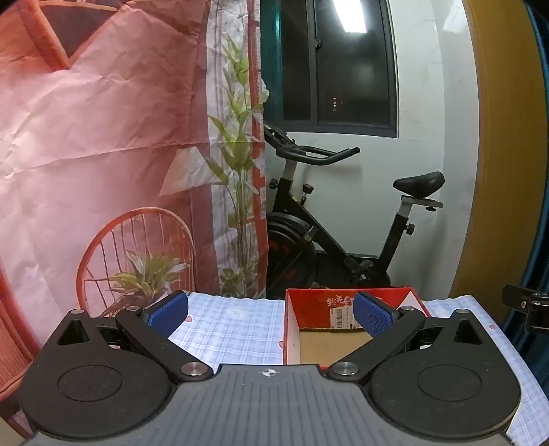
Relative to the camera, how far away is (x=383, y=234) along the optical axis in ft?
4.513

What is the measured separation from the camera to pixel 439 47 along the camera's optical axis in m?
0.889

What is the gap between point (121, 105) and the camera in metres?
0.442

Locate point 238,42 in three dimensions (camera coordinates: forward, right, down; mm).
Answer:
(785, -117, -732)

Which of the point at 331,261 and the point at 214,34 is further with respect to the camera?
the point at 331,261

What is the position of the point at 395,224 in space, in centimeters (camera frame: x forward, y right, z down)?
(107.9, 58.0, -3.6)

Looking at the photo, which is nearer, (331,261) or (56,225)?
(56,225)

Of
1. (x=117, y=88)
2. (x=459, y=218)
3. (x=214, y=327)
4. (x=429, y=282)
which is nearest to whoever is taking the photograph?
(x=117, y=88)

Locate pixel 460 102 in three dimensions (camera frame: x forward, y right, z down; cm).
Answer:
(79.3, 85.6, -58.2)

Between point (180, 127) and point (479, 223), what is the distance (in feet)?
3.227

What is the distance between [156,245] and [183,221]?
0.120 metres

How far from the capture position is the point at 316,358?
0.512 meters

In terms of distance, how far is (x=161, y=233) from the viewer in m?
0.632

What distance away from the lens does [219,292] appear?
0.938m

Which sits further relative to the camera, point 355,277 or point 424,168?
point 424,168

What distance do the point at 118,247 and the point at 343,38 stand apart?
1.640 metres

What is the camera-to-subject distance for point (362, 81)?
1.271 metres

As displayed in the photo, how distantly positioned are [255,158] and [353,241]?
2.541ft

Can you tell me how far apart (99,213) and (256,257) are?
776 millimetres

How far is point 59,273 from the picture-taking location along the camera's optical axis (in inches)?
14.51

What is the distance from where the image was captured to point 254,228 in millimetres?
1114

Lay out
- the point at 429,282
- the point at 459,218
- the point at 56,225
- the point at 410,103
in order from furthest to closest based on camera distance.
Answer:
the point at 429,282
the point at 410,103
the point at 459,218
the point at 56,225

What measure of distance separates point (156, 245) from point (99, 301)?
0.214 meters
